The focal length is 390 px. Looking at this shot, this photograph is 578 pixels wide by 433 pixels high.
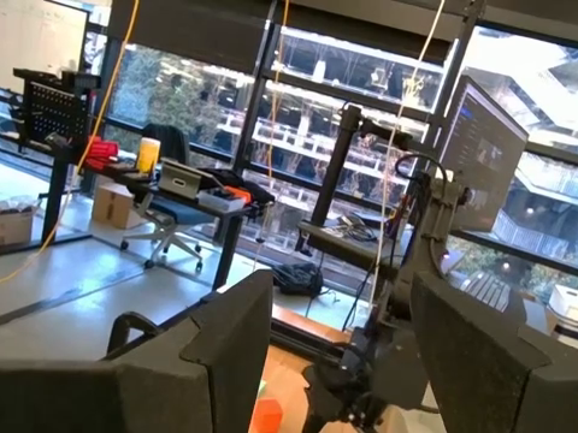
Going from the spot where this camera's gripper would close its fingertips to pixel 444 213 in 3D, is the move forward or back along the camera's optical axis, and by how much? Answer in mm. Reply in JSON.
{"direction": "forward", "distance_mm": 458}

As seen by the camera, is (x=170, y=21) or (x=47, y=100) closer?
(x=47, y=100)

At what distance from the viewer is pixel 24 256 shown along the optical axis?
270.1cm

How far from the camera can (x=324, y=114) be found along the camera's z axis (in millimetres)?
3482

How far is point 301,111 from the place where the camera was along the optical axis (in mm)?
3534

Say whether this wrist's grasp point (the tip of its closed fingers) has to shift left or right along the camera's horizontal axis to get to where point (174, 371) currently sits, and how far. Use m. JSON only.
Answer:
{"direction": "left", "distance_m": 0.032}

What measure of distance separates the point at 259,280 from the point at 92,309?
2.560 meters

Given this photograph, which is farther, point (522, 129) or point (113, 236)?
point (113, 236)

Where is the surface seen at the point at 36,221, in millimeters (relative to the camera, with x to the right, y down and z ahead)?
(-1879, 41, 2969)

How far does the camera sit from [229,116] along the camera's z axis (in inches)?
146.86

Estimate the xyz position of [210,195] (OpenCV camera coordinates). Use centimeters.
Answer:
(-42.8, -11.5, 215.1)

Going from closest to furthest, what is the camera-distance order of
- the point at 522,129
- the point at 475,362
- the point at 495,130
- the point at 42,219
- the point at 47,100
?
the point at 475,362 → the point at 495,130 → the point at 522,129 → the point at 47,100 → the point at 42,219

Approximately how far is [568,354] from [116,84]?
456.2 cm

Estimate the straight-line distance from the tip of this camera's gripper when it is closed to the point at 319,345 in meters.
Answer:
0.728

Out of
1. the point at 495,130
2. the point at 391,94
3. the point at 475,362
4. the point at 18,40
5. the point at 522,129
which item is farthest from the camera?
the point at 18,40

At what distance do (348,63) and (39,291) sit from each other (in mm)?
2858

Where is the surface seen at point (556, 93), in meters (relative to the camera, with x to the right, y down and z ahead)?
(2.147, -0.990, 3.001)

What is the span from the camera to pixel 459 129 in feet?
3.096

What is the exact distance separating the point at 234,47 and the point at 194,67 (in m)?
0.481

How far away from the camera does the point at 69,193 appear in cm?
400.8

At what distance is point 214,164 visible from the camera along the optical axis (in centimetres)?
384.6

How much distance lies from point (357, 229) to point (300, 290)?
74.95 inches

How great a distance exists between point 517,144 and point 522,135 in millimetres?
34

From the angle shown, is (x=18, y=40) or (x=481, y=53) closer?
(x=481, y=53)

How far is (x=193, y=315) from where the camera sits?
76 mm

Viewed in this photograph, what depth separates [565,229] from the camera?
122.69 inches

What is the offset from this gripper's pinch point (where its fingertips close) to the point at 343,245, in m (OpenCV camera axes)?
(0.154, 0.071, 1.083)
